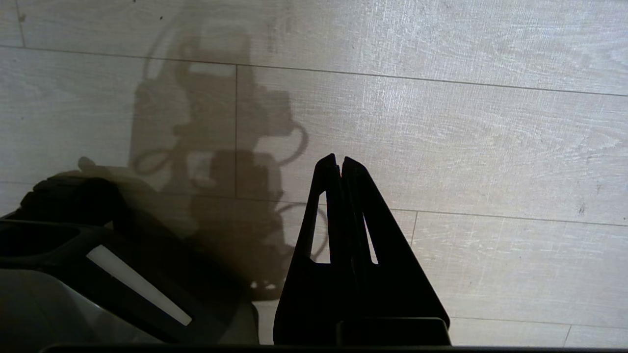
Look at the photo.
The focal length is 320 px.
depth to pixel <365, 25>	0.41 m
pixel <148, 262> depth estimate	0.32 m
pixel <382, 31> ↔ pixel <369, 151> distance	0.16 m
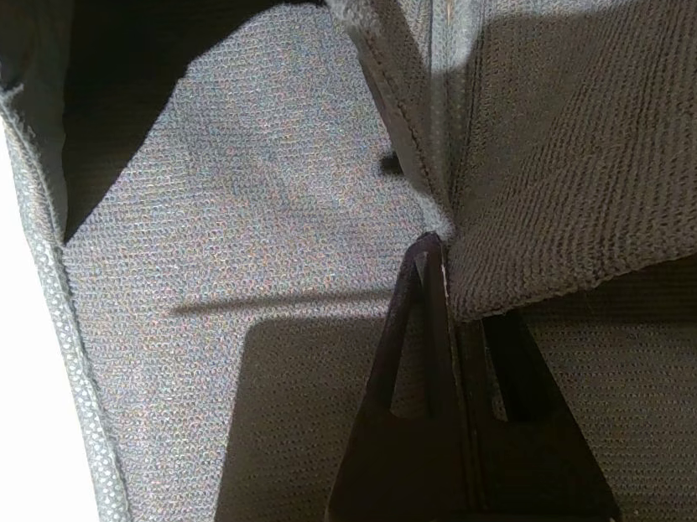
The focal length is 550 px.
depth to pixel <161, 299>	0.18 m
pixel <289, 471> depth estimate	0.17 m
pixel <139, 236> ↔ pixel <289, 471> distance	0.09 m
